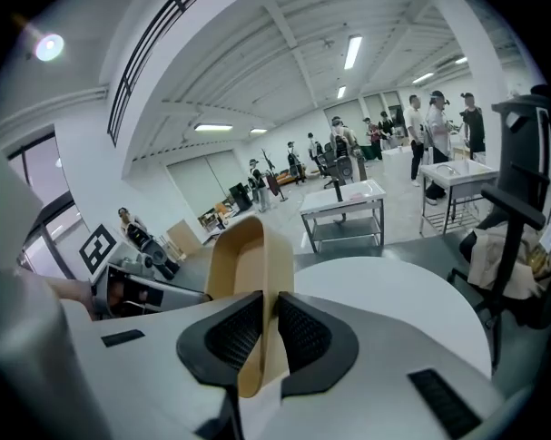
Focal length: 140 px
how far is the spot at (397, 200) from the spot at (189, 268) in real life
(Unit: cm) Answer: 379.4 cm
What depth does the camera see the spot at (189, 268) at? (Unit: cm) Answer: 211.7 cm
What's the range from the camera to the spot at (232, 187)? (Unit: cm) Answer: 495.0 cm
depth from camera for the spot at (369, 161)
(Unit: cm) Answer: 433.5 cm
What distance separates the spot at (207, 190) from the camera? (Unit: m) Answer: 4.240 m
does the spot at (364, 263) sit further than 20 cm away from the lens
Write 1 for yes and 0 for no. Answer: 1
